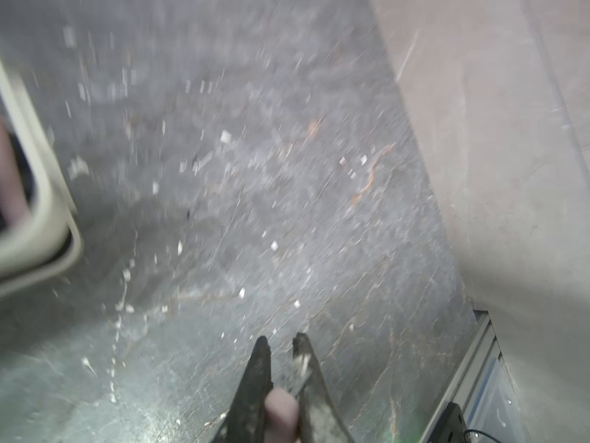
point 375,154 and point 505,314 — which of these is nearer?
point 375,154

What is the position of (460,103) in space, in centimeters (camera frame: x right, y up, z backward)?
(30.1, 20.3, -46.1)

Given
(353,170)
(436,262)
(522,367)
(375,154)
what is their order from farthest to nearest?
(522,367)
(436,262)
(375,154)
(353,170)

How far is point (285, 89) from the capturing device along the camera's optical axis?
283 mm

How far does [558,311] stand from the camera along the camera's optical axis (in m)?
0.439

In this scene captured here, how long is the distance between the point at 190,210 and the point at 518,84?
0.523 metres

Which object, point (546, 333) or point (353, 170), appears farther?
point (546, 333)

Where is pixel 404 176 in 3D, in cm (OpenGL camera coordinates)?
(18.0, 7.0, -41.7)

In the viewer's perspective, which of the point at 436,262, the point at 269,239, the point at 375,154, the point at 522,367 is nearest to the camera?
the point at 269,239

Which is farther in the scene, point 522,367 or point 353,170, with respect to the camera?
point 522,367

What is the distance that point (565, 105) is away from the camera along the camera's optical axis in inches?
14.78

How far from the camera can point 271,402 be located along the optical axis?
0.070 metres

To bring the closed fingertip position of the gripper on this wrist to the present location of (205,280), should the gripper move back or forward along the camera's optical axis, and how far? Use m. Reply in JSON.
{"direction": "forward", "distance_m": 0.095}

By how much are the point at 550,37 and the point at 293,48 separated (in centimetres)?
38.1

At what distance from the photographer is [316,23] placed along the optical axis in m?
0.345

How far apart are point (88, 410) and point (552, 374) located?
2.202 ft

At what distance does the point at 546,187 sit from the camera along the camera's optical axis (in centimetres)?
41.1

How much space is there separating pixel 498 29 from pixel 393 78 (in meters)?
0.161

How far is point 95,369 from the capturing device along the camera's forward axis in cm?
14.5

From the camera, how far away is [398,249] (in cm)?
36.3

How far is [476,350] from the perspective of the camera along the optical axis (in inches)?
17.61

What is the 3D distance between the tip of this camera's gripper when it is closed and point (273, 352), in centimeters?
13.5

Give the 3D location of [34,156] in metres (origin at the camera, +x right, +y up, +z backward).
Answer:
(-0.068, 0.016, -0.061)

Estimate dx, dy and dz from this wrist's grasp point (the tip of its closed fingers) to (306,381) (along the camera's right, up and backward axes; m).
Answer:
(0.008, 0.004, 0.025)

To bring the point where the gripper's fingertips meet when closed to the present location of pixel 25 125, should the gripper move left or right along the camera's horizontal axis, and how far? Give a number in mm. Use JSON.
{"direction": "left", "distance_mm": 66}

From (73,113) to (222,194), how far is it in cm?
11.2

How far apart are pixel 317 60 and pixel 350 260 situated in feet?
0.823
